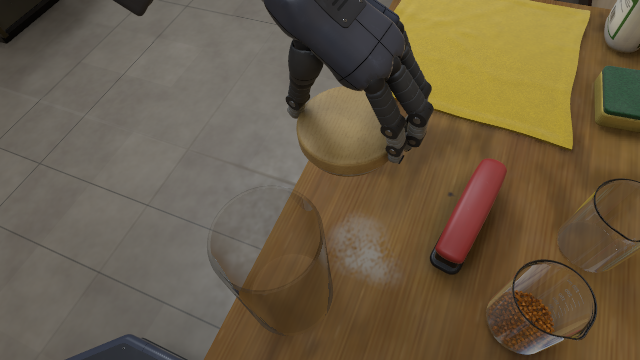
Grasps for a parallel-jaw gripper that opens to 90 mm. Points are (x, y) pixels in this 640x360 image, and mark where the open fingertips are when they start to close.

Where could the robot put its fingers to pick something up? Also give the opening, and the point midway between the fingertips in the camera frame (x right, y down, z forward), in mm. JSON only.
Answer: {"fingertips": [[447, 203], [493, 225]], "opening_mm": 58, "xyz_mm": [181, 41, 480]}

